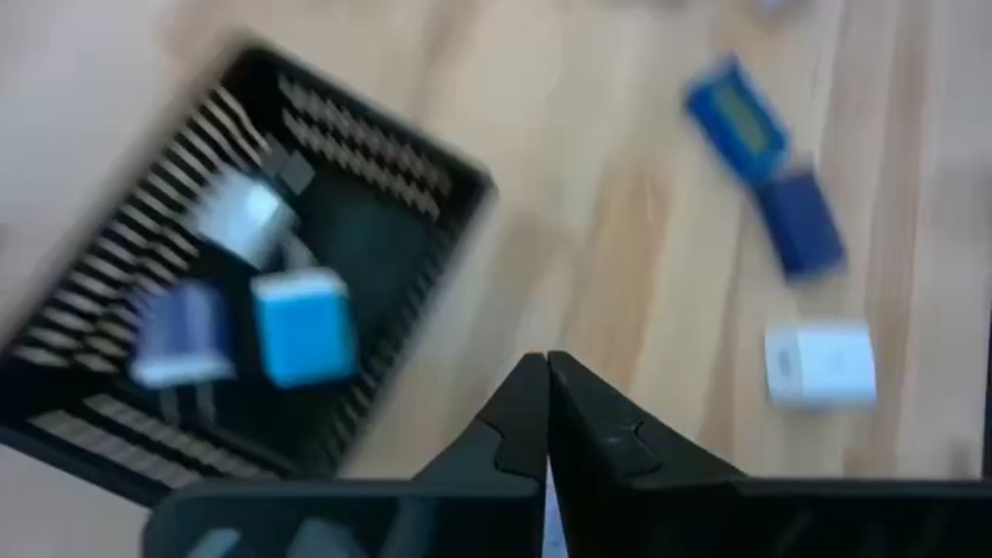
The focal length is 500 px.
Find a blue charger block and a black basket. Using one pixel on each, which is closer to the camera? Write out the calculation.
Blue charger block: at (301, 296), depth: about 19.0 cm
Black basket: at (388, 206), depth: about 23.9 cm
Comparison: 19.0 < 23.9
Closer to the camera: blue charger block
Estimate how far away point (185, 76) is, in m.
0.229
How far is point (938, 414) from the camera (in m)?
0.293
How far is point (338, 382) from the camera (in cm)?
22.2
